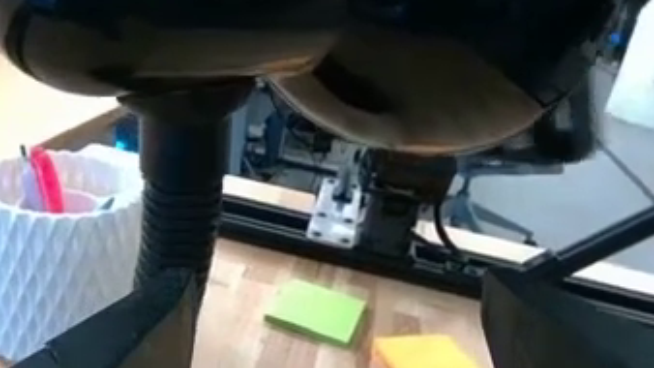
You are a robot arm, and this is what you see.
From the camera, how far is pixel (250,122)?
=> 228 cm or so.
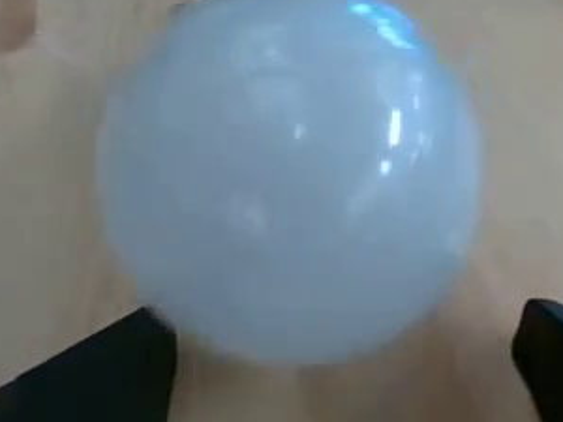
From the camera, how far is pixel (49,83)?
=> 15 cm or so.
